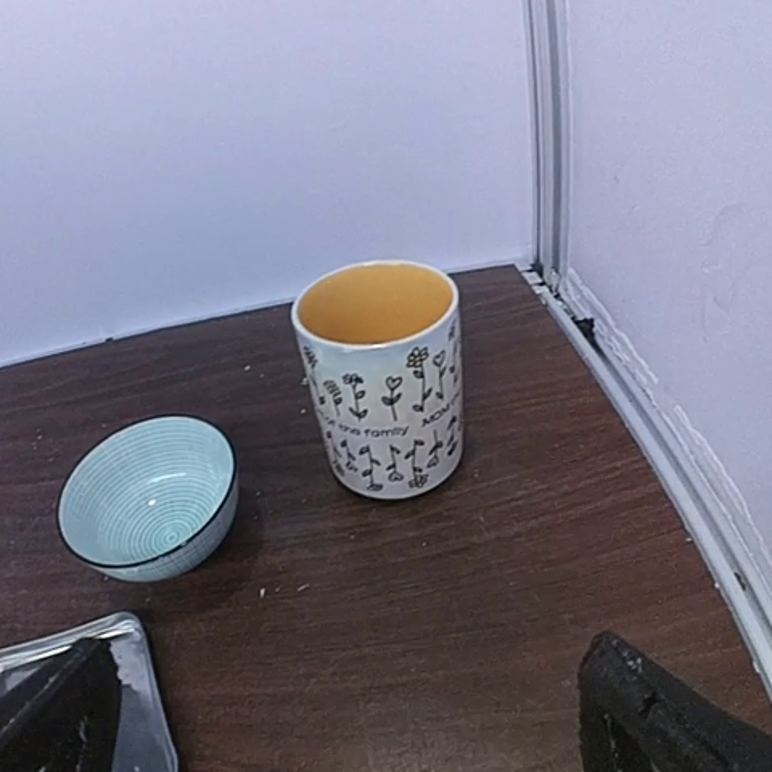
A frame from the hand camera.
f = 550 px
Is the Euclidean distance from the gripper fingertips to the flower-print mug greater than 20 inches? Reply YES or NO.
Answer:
NO.
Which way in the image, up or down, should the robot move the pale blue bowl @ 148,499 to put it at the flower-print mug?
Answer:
Up.
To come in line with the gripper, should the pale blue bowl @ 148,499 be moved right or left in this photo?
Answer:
Right.
